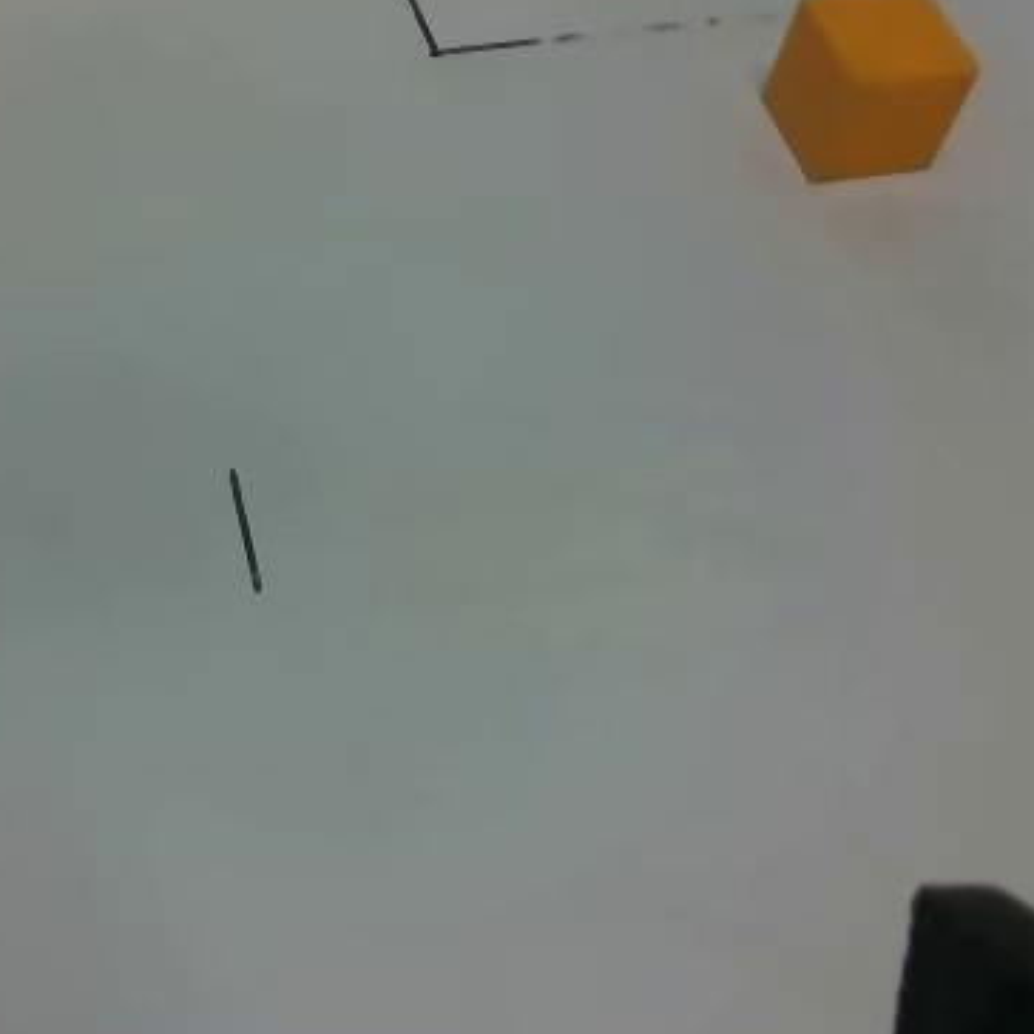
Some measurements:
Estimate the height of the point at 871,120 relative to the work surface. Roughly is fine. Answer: Measured up from the work surface, the point at 871,120 is at 1 inch.
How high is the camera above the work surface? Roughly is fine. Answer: The camera is 14 inches above the work surface.
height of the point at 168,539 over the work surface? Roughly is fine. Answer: Measured up from the work surface, the point at 168,539 is at 0 inches.
